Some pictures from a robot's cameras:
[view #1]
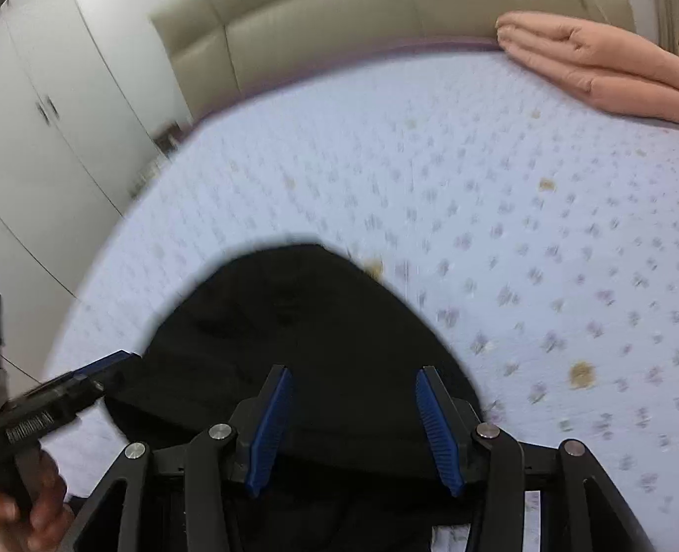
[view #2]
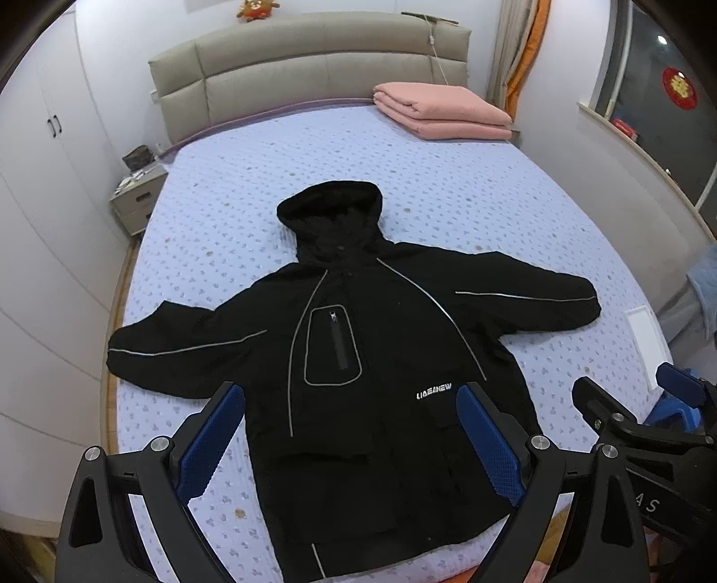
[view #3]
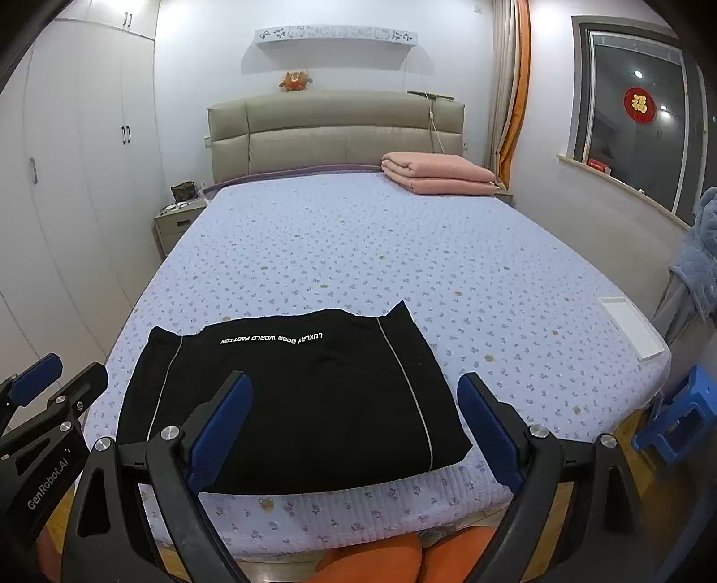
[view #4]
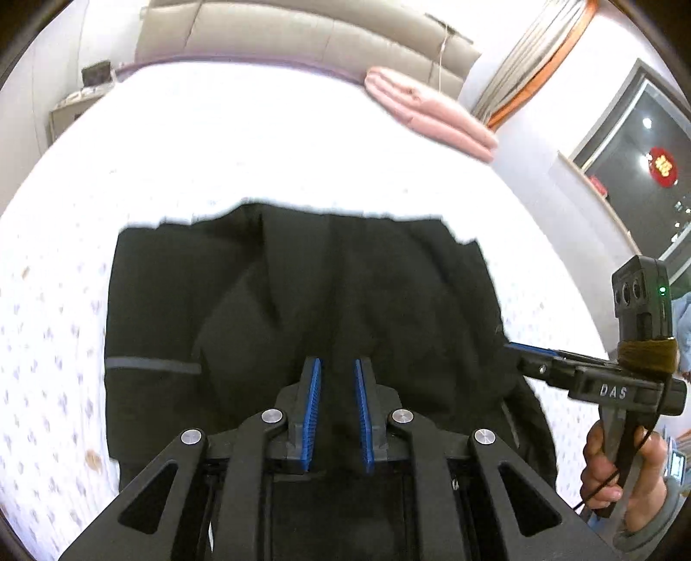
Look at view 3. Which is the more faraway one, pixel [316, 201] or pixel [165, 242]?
It's pixel [165, 242].
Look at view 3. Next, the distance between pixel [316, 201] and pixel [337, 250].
It's about 481 mm.
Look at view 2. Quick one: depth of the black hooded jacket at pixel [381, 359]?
Depth: 485 mm.
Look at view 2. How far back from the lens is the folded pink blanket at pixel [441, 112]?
It's about 926 mm away.
